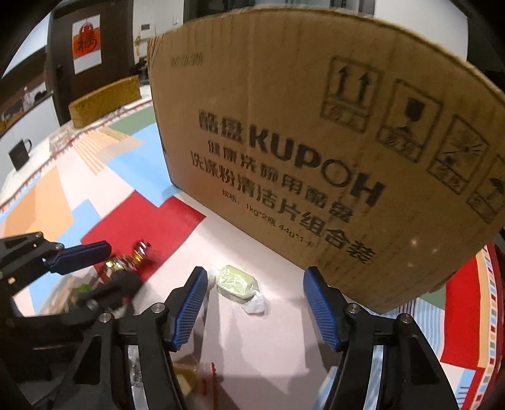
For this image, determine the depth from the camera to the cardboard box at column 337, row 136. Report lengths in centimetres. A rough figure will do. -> 6 cm.
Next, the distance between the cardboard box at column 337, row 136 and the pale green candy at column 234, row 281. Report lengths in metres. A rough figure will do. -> 0.10 m.
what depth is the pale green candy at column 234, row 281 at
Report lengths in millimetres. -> 124 mm.
